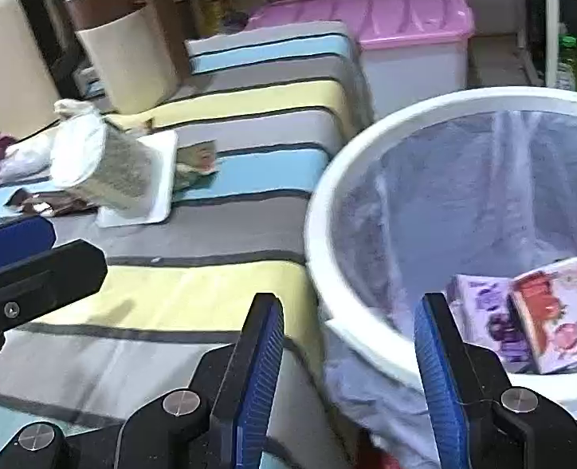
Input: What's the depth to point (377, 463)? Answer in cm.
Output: Its depth is about 39.1 centimeters.
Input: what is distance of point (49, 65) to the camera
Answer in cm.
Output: Roughly 47.0 centimeters.
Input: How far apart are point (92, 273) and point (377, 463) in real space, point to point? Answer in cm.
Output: My estimate is 33.0 centimeters.
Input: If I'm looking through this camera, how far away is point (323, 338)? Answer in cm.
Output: Approximately 25.1 centimeters.
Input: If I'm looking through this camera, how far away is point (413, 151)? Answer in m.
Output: Maybe 0.332 meters.
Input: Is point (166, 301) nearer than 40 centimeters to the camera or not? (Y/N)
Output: Y.
